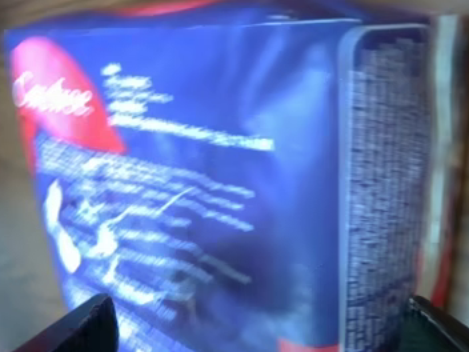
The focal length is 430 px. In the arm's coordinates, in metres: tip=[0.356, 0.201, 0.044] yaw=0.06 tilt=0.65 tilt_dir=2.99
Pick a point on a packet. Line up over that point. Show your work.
Packet: at (240, 120)
Spot straight below the gripper: (255, 319)
Gap right in the image ≈ -0.002 m
Gap up in the image ≈ 0.045 m
Image right, in the arm's axes = (cos(yaw), sin(yaw)) = (cos(0.06), sin(0.06)) = (0.998, 0.060)
Image up, in the arm's axes = (-sin(yaw), cos(yaw)) = (-0.060, 0.998)
Move = gap right × image right + gap up × image up = -0.002 × (0.998, 0.060) + 0.045 × (-0.060, 0.998) = (-0.005, 0.045) m
Target = tip + move = (0.356, 0.201) + (-0.005, 0.045) = (0.351, 0.246) m
Distance to move = √((-0.005)² + 0.045²) = 0.045 m
Lined up before the move (within 0.02 m)? 0.045 ≥ 0.02, so no
